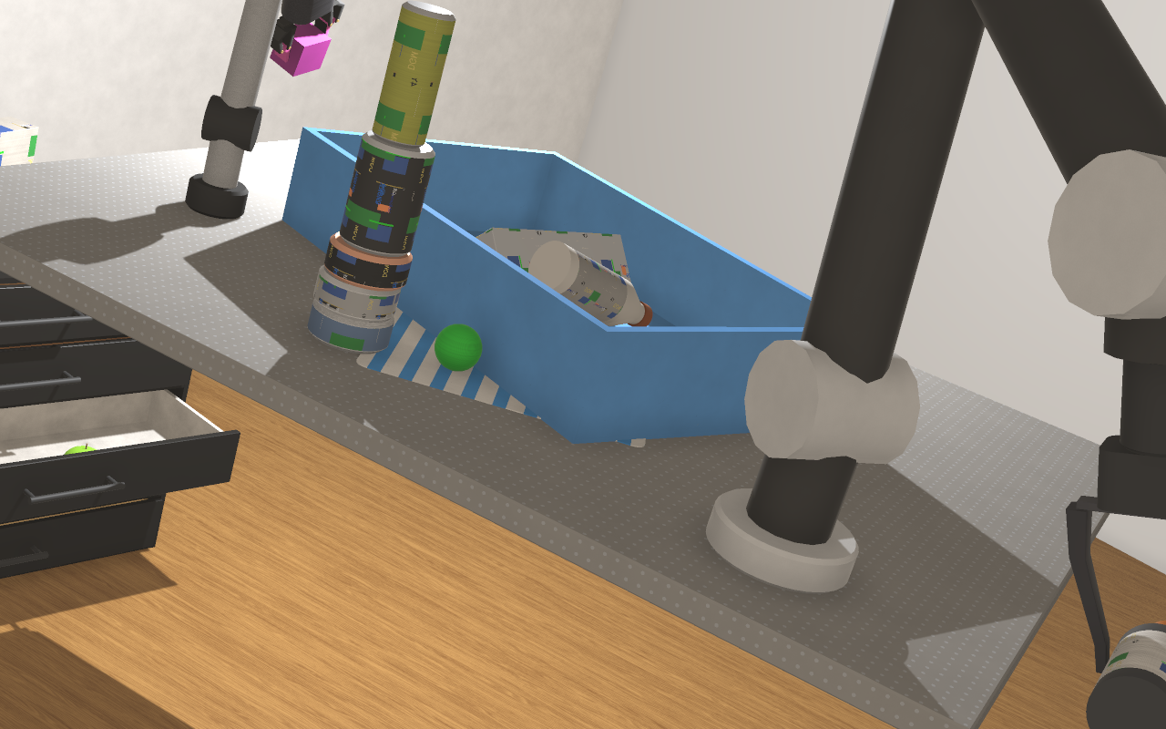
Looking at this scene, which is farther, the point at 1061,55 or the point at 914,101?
the point at 914,101

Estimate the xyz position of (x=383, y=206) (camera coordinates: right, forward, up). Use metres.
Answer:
(-0.195, 1.537, 0.155)

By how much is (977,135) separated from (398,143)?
3.375 metres

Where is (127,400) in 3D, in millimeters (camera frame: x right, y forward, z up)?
(-832, 2870, -66)

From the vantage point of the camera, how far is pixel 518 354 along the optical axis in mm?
1593

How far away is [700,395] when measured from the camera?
5.317 feet

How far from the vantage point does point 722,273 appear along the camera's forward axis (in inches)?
75.24

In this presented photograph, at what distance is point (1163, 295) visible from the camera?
94.1 cm

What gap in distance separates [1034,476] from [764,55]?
11.132 feet

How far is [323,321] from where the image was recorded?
5.183ft

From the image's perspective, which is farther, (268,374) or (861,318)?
(268,374)

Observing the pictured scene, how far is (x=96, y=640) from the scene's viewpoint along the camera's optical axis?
265.3 centimetres

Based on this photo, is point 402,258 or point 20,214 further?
point 20,214

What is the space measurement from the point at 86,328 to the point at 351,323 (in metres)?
1.219

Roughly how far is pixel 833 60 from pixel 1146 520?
1666 millimetres

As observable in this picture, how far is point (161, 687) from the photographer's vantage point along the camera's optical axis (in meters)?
2.581

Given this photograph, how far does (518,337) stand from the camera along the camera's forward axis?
1.592 meters
